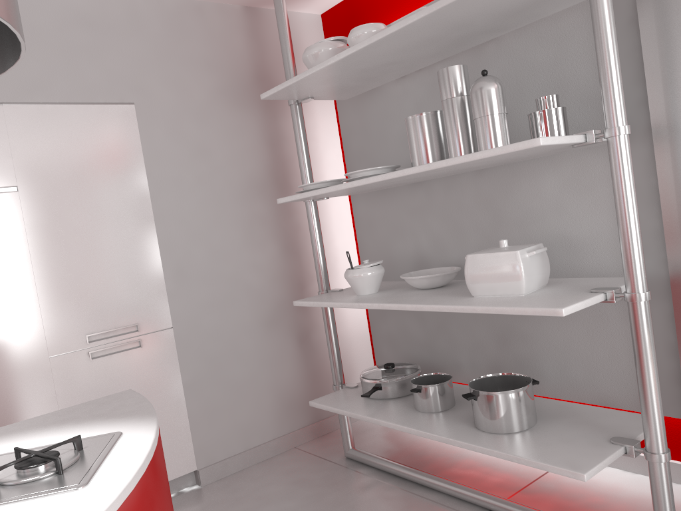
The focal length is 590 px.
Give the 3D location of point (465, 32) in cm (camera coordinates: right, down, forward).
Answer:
(48, -85, 225)

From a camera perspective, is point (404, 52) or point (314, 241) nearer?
point (404, 52)

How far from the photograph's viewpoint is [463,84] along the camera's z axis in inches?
82.4

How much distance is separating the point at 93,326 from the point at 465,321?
1.79 meters

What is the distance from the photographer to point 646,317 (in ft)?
5.94

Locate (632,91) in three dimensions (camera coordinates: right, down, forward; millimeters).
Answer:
(1017, -572, 2057)

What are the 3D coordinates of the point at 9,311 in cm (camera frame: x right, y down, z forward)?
(-148, 25, 263)

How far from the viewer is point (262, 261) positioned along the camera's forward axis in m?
3.43

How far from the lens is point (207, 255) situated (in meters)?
3.22

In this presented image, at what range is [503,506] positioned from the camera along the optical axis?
2371 mm

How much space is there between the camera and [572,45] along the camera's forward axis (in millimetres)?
2197

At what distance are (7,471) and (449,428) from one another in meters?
1.60

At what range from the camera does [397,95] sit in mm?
2943

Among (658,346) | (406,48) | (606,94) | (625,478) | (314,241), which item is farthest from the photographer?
(314,241)

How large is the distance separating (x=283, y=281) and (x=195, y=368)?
0.72 meters

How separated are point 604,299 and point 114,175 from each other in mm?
2302

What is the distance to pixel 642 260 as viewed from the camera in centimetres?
180

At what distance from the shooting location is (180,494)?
3.07m

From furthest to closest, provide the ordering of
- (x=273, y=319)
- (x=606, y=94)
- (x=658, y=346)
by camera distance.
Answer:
(x=273, y=319), (x=658, y=346), (x=606, y=94)

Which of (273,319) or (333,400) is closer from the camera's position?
(333,400)

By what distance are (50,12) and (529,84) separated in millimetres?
2222

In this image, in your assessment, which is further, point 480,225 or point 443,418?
point 480,225

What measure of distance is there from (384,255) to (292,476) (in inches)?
49.6
